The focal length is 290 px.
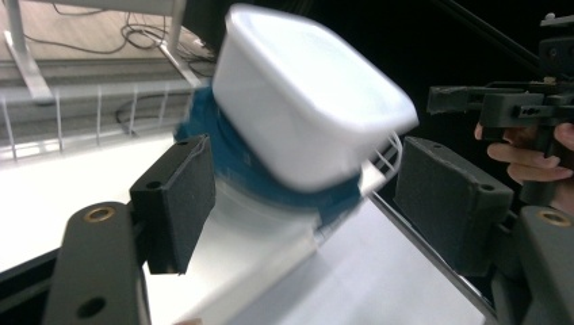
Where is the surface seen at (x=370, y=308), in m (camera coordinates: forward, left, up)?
(0.485, -0.138, -0.241)

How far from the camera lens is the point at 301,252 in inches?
18.87

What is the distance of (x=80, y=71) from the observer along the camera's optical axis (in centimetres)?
155.7

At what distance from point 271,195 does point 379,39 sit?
128.9cm

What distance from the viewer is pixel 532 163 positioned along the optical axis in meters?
0.282

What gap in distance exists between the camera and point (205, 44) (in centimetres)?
235.8

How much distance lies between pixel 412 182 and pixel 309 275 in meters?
0.414

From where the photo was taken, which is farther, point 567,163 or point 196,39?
point 196,39

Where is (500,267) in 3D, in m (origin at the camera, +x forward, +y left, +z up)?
(0.073, -0.053, -0.026)

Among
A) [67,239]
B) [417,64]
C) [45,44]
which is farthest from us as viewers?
[45,44]

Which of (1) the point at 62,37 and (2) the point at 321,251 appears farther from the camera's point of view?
(1) the point at 62,37

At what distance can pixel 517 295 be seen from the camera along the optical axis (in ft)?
0.220

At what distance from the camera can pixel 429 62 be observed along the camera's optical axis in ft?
3.936

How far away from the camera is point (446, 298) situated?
0.575 meters

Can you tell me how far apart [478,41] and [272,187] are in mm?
1233

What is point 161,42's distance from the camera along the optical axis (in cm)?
210.6

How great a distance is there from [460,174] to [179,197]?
0.077m
